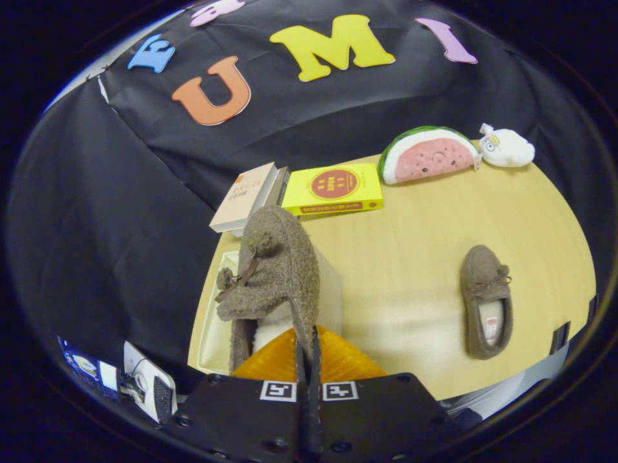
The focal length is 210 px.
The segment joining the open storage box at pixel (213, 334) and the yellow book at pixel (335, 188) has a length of 488 millimetres.
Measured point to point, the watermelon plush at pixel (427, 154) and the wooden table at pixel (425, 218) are 197 millimetres apart.
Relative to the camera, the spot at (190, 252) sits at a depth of 929 millimetres.
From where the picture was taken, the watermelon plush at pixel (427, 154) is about 437 millimetres away.
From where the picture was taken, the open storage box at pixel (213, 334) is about 299 millimetres away.
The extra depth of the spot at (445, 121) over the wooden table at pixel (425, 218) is 141 millimetres.
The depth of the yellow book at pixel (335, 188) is 544 millimetres.
